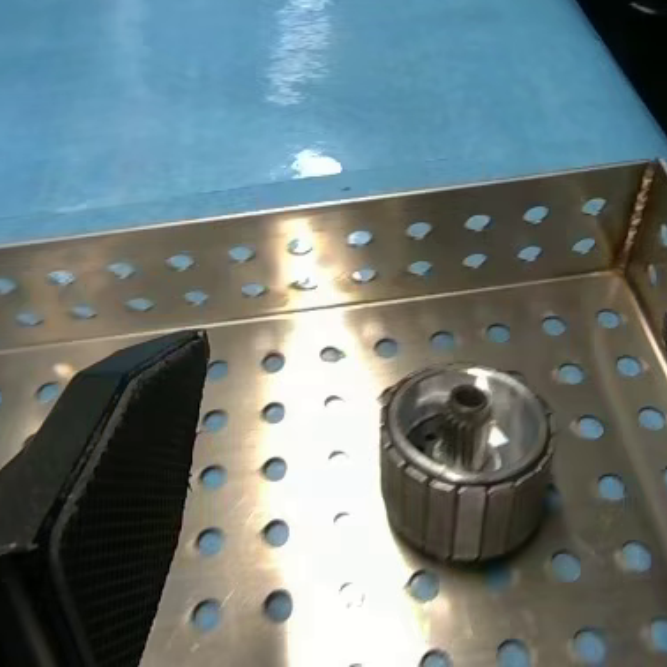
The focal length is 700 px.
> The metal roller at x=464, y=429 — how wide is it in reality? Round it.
4 cm.
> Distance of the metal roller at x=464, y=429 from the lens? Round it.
15 cm.
